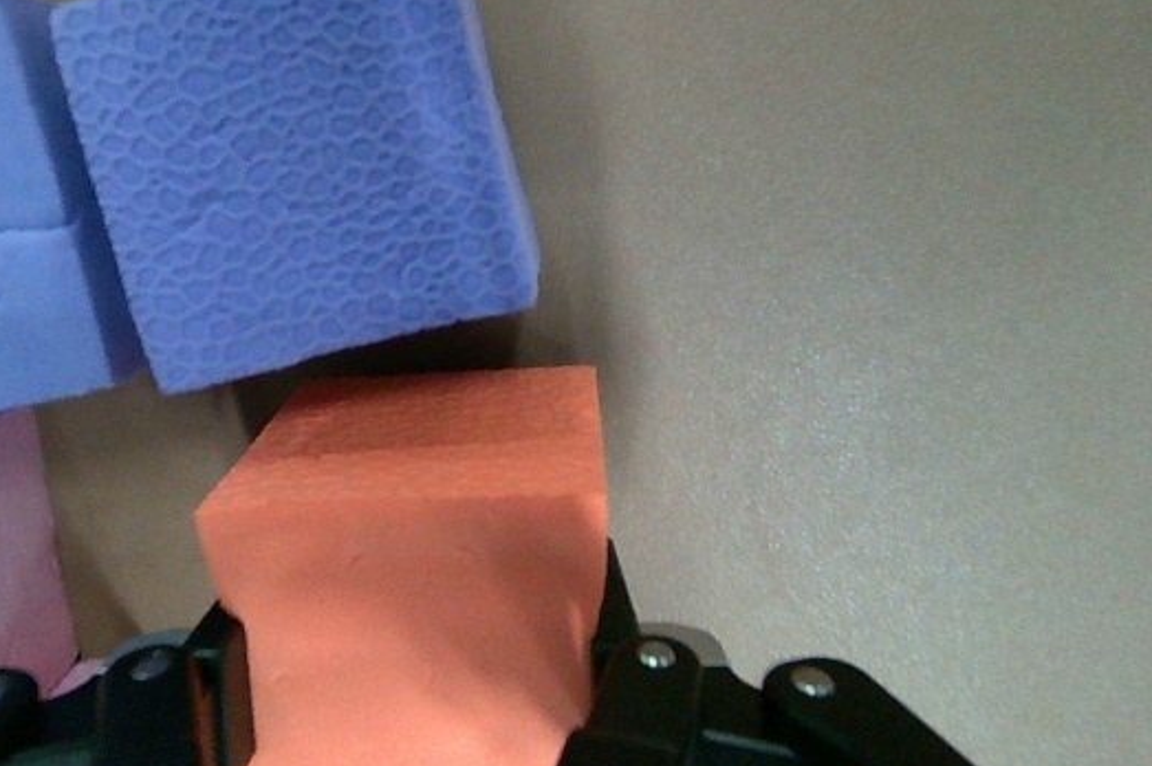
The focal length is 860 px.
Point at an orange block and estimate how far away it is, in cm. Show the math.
Position in the image: (404, 542)
Edge pixels: (219, 591), (604, 576)
Span in the image = √((604 − 219)² + (591 − 576)²) = 385 px
Real span ≈ 5.4 cm
Depth = focal length × real span ÷ span in the image = 860 × 5.4 ÷ 385 = 12.1 cm
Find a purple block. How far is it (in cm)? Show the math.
Position in the image: (287, 108)
Edge pixels: (100, 200), (492, 96)
Span in the image = √((492 − 100)² + (200 − 96)²) = 406 px
Real span ≈ 5.8 cm
Depth = focal length × real span ÷ span in the image = 860 × 5.8 ÷ 406 = 12.3 cm
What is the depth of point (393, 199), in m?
0.119
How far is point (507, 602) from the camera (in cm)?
11.5
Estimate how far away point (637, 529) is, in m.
0.185
